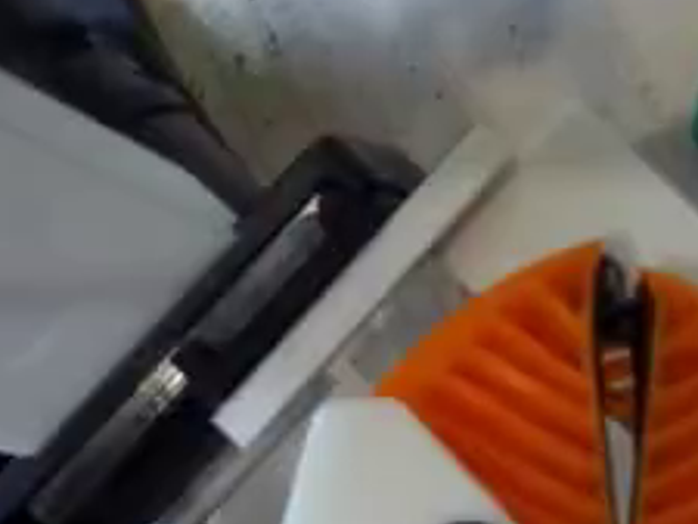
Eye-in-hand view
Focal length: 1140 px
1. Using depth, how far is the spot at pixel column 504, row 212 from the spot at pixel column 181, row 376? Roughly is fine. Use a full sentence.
The distance separating the spot at pixel column 504, row 212 and the spot at pixel column 181, row 376 is roughly 6 cm.
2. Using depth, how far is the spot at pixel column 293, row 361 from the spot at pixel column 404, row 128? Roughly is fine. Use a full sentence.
The distance separating the spot at pixel column 293, row 361 and the spot at pixel column 404, row 128 is roughly 20 cm.
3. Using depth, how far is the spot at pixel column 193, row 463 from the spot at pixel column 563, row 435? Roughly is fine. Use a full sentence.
The distance separating the spot at pixel column 193, row 463 and the spot at pixel column 563, row 435 is roughly 10 cm.
